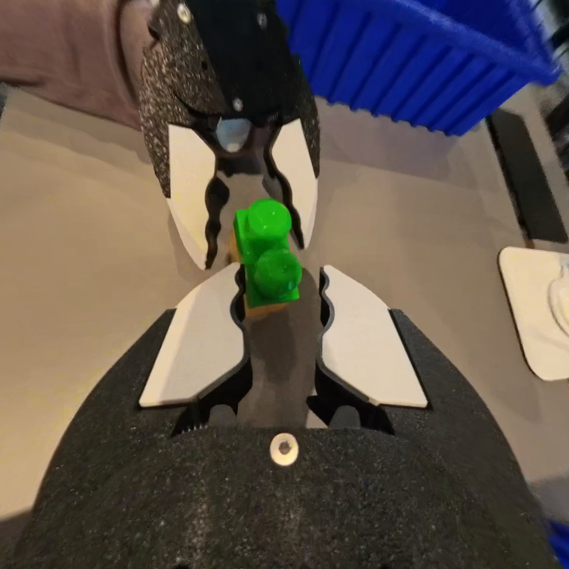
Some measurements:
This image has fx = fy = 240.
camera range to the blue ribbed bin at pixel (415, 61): 9.9 in.
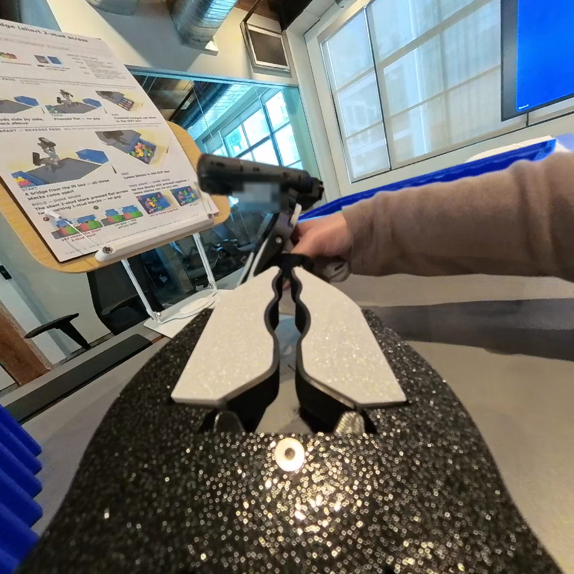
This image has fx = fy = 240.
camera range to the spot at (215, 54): 110.9 in.
